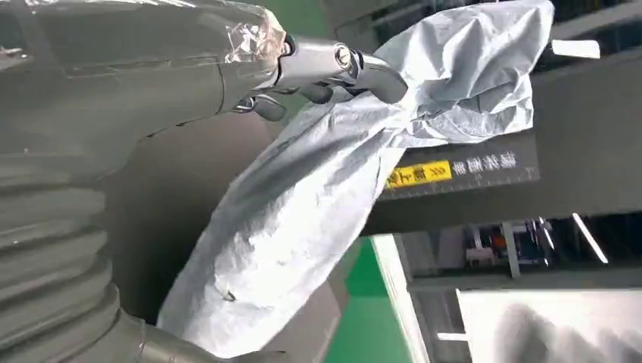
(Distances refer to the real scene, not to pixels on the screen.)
Question: How far is the spot at pixel <617, 66> to the spot at pixel <113, 197>?
Answer: The distance from the spot at pixel <617, 66> to the spot at pixel <113, 197> is 418 mm.

Question: Is it the spot at pixel <617, 66> or the spot at pixel <113, 197> that's closer to the camera?
Answer: Of the spot at pixel <617, 66> and the spot at pixel <113, 197>, the lower depth value goes to the spot at pixel <113, 197>.

